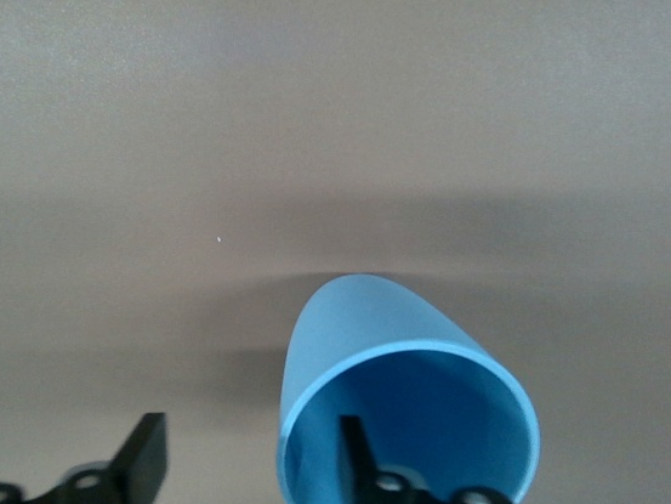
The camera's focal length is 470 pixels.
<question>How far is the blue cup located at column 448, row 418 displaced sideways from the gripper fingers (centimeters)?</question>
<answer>7.6 cm to the right or so.</answer>
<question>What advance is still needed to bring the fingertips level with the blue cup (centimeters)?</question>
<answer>I'd say 2.2 cm.</answer>
